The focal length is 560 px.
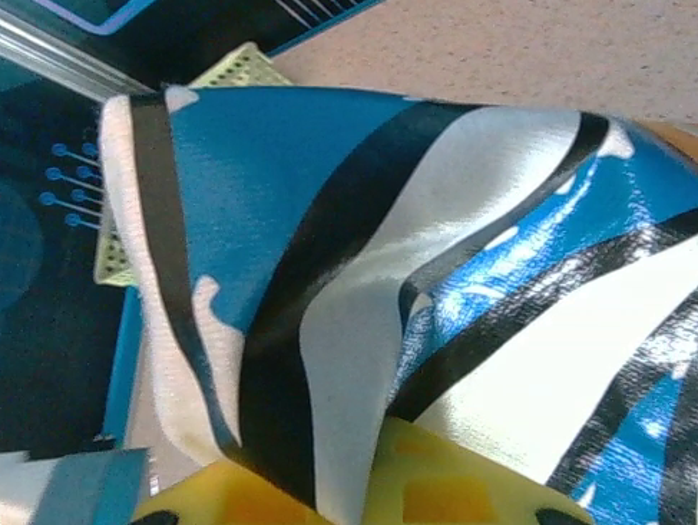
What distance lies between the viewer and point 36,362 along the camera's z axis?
0.709 m

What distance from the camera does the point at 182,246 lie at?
0.216ft

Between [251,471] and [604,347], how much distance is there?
58 mm

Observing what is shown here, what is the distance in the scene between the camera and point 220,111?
0.069 meters

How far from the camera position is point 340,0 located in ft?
2.134

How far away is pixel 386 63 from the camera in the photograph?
57.7 cm

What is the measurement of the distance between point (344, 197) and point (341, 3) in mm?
658

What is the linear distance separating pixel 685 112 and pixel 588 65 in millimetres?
87

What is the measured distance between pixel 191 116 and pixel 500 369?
2.32 inches

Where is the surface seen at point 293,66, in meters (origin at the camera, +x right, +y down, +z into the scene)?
(-0.069, -0.241, 0.682)

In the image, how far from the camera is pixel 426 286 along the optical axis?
8.0 cm

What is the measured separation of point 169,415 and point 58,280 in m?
0.765

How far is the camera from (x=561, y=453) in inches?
3.71

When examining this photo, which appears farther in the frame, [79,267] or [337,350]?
[79,267]

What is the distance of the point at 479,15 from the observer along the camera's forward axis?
51.4cm

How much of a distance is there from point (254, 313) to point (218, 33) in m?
0.739

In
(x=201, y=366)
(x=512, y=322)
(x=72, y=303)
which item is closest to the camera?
(x=201, y=366)

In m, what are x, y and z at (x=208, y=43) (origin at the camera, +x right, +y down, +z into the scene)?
(-0.189, -0.294, 0.740)

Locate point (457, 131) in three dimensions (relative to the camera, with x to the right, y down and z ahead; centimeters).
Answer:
(1.5, -1.8, 7.6)

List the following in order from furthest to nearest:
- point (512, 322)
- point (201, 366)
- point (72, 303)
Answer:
1. point (72, 303)
2. point (512, 322)
3. point (201, 366)

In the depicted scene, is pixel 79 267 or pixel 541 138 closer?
pixel 541 138

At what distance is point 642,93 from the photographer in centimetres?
39.8

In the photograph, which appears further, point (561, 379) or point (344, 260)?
point (561, 379)
